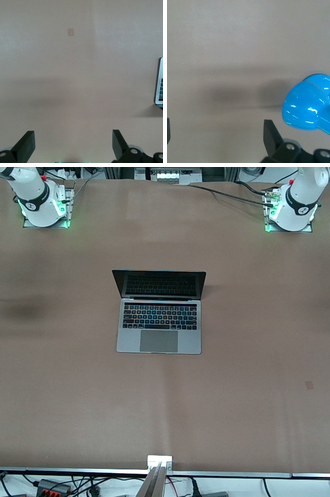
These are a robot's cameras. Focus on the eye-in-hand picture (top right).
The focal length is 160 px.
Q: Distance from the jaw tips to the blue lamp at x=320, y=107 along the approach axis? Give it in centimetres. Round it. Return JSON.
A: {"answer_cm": 15}
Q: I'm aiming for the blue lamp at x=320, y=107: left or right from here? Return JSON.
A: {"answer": "right"}
